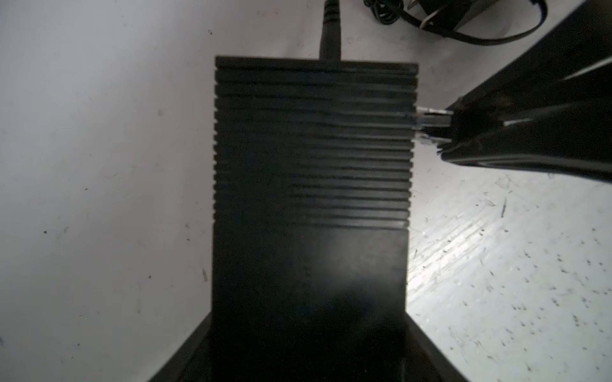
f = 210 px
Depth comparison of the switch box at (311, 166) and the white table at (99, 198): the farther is the white table.
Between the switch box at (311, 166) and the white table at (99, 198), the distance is 16.5 centimeters.
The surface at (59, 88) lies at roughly 15.3 centimeters from the camera.
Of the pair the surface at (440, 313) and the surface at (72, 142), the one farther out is the surface at (72, 142).
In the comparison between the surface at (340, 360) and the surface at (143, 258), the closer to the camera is the surface at (340, 360).
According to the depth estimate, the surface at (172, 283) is 14.2 centimeters from the camera.
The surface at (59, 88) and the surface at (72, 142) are 3.8 centimeters apart.
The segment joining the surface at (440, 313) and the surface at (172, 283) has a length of 17.0 centimeters.
